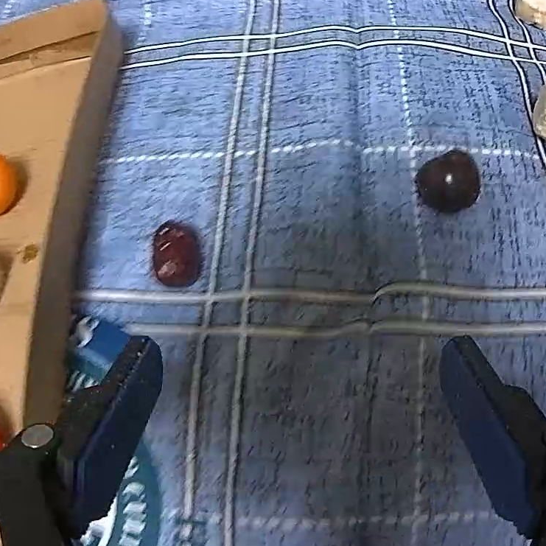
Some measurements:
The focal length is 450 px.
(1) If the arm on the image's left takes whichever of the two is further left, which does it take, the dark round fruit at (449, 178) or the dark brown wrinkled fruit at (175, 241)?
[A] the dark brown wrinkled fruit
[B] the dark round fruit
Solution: A
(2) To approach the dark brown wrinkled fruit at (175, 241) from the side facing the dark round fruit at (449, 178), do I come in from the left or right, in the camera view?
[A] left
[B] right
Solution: B
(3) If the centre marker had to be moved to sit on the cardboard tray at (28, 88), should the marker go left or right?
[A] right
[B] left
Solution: B
